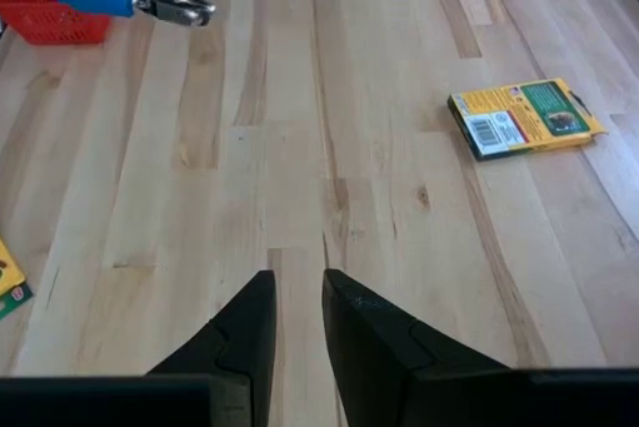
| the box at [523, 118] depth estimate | 35.9 centimeters |
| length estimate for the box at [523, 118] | 11.4 centimeters |
